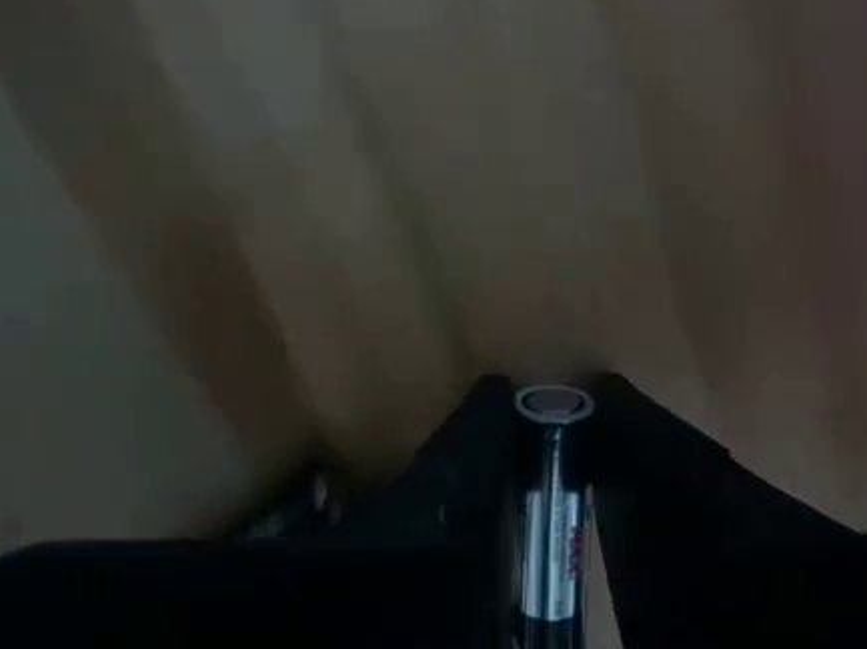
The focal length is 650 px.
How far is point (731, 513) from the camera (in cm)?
6.2
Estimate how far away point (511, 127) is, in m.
0.10
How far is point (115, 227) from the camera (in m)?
0.10
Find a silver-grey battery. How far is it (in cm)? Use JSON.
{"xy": [555, 407], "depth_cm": 9.5}
